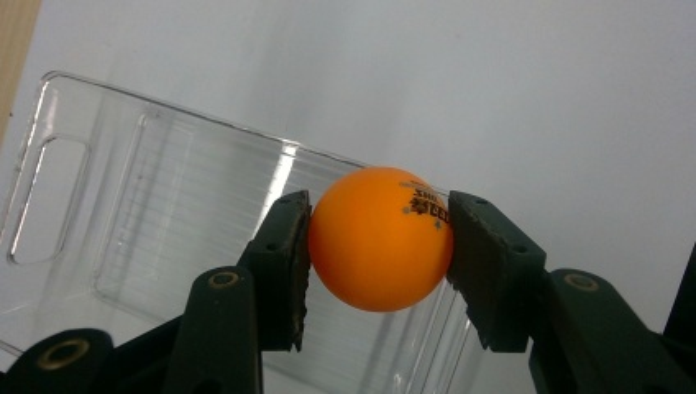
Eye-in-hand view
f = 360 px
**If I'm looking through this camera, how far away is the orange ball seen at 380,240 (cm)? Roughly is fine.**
8 centimetres

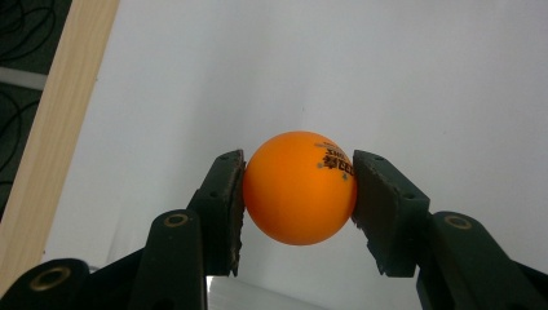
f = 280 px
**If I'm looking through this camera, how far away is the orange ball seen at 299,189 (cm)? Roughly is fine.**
8 centimetres

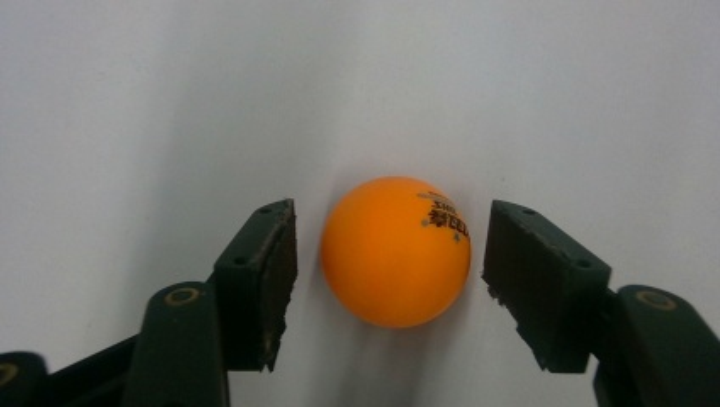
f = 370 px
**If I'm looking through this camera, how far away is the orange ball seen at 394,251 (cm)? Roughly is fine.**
9 centimetres

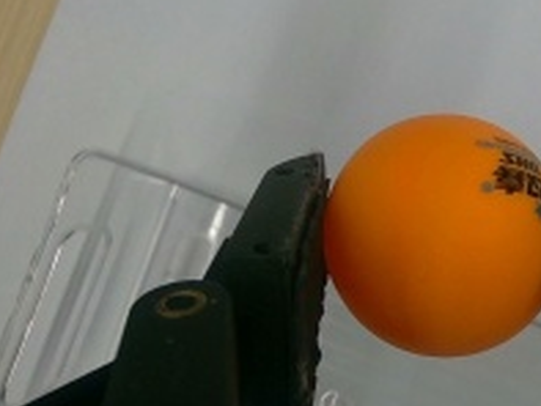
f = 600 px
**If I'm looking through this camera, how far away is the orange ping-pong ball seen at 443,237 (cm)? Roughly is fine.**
7 centimetres

